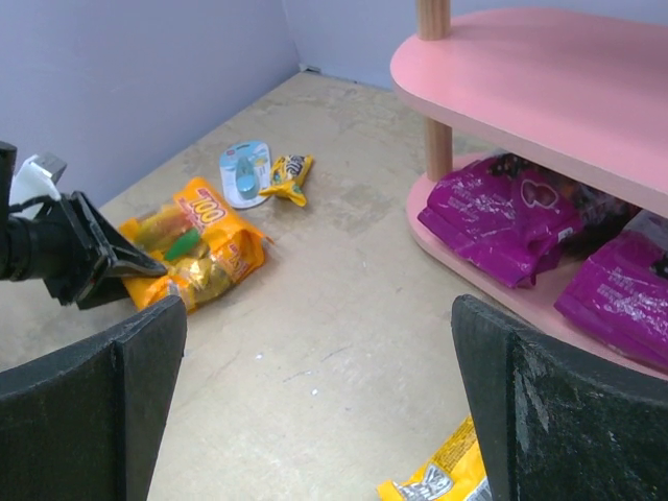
### Compute the depth of the surface at (192, 334) in camera coordinates. Use a full sentence.
Measured from the camera, the surface at (192, 334) is 47.9 cm away.

### Which is the more distant of the surface at (110, 370) and the surface at (337, 41)? Use a full sentence.
As for the surface at (110, 370) and the surface at (337, 41), the farther away is the surface at (337, 41).

### Tell me how far it is between the surface at (110, 370) and the surface at (300, 113). Use a full sentence.
The straight-line distance between the surface at (110, 370) and the surface at (300, 113) is 71.8 cm.

### I want to know how far the surface at (577, 110) is from the camera. Use a full sentence.
The depth at the surface at (577, 110) is 30.0 cm.

